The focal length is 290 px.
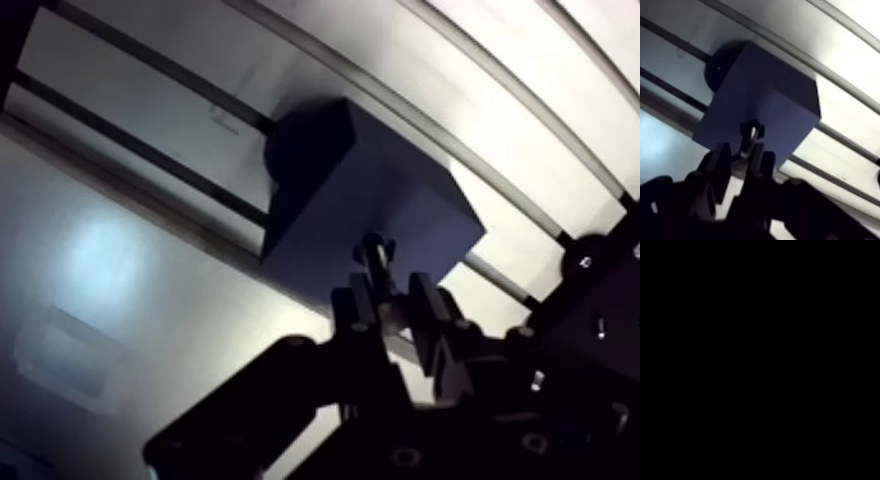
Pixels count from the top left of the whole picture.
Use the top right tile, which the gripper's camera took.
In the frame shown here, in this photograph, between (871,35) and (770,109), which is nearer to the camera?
(770,109)

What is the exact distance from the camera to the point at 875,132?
28.5 cm

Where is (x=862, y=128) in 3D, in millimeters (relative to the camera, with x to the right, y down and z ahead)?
(105, 9, 284)

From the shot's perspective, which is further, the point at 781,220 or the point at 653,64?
the point at 653,64

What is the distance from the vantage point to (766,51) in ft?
0.830

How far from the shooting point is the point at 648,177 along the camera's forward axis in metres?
0.340

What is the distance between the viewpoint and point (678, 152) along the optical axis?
1.026 feet

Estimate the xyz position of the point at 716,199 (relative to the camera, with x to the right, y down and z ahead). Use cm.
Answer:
(-2.3, 4.1, 14.5)

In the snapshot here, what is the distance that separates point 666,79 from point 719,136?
103 millimetres

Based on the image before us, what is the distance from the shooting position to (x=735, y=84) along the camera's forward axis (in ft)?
0.658

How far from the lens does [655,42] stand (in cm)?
26.4

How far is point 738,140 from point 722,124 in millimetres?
18

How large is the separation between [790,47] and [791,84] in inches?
2.12

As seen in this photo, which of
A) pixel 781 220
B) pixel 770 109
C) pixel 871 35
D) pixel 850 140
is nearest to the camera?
pixel 781 220

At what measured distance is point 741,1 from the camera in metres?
0.236

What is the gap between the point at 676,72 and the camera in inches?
10.93

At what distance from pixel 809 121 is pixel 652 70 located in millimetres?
172
